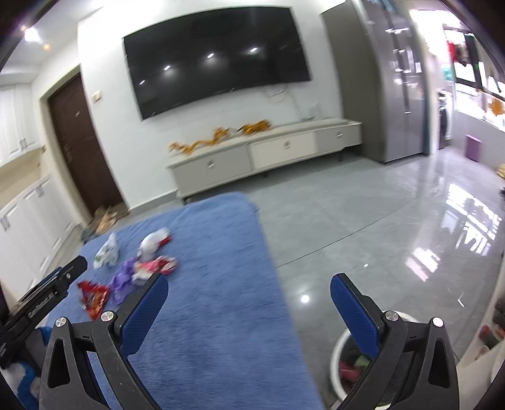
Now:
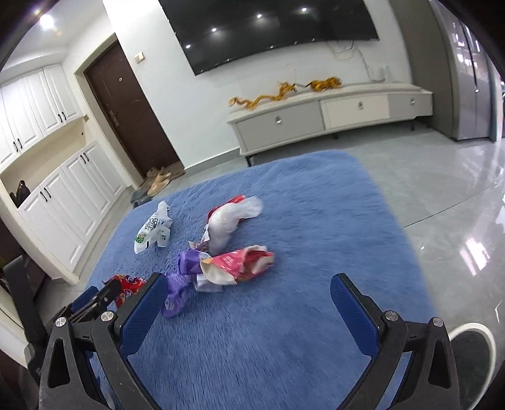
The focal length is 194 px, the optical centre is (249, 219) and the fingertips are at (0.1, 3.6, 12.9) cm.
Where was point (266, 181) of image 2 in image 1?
[181, 219]
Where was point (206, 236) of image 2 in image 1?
[139, 256]
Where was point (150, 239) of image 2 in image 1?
[104, 259]
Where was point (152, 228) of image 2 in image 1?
[106, 252]
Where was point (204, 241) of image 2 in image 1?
[137, 259]
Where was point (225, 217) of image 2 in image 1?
[149, 242]
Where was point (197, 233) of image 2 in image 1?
[134, 255]
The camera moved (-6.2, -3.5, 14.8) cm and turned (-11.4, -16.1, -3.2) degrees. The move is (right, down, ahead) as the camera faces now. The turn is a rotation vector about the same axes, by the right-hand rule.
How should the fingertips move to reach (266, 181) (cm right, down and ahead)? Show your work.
In image 1: (181, 219)
Lens distortion: too large to triangulate
Depth by eye ≈ 32.5 cm
Right of the camera ≈ 3.0 cm
Down from the camera ≈ -6.5 cm
Offset = (right, down, depth) - fingertips = (3.0, -6.5, 32.5) - (0.1, 3.6, 12.9) = (2.9, -10.1, 19.6) cm
Is that point where the fingertips would close? no
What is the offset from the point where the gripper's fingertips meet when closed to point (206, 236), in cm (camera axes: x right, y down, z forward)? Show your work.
In image 1: (139, 256)
Lens distortion: too large to triangulate
Depth by eye ≈ 22.9 cm
Right of the camera = (x - centre x) × depth / focal length = (206 - 249) × 22.9 / 194 = -5.1 cm
Down from the camera = (y - centre y) × depth / focal length = (236 - 219) × 22.9 / 194 = 2.0 cm
Offset = (right, down, depth) - fingertips = (-5.1, 2.0, 22.9) - (0.1, 3.6, 12.9) = (-5.2, -1.6, 10.0) cm
Is that point where the fingertips would close? no
